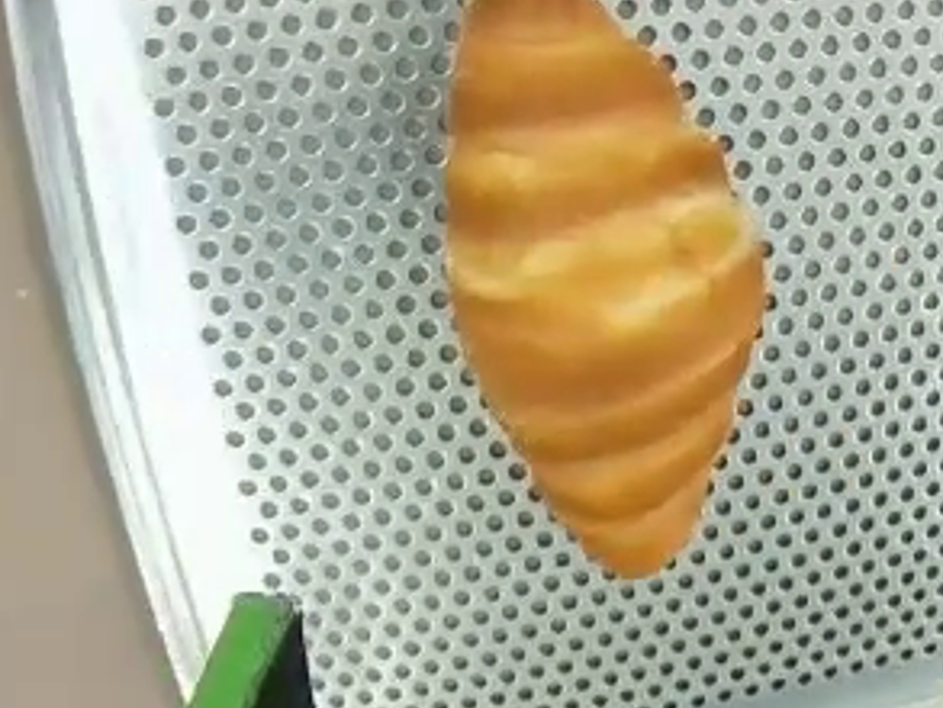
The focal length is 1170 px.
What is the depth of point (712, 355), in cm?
25.0
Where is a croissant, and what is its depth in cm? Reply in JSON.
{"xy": [603, 236], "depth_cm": 23.3}
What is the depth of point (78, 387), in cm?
27.0
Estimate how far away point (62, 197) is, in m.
0.248
